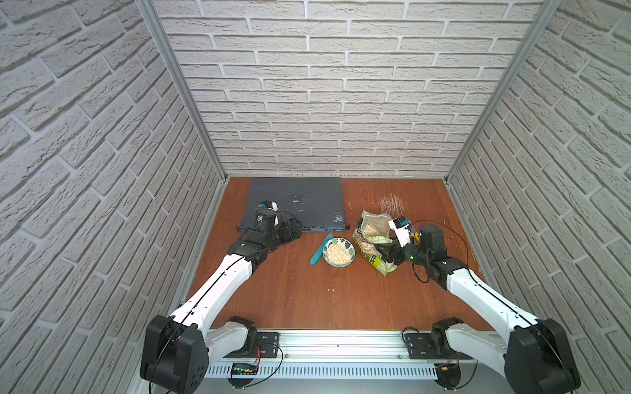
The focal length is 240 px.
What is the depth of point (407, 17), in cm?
74.7
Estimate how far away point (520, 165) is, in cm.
81.9
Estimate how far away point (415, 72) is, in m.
0.87
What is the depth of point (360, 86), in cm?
90.8
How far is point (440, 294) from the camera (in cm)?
86.7
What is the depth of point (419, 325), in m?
0.80
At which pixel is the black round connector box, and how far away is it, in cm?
(449, 375), 71.3 cm
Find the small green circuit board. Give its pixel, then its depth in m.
(237, 368), 0.736 m
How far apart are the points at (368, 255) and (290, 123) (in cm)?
64.1
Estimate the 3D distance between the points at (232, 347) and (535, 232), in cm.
95.3
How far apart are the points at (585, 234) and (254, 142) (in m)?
1.18
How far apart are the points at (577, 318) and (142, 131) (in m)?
1.33
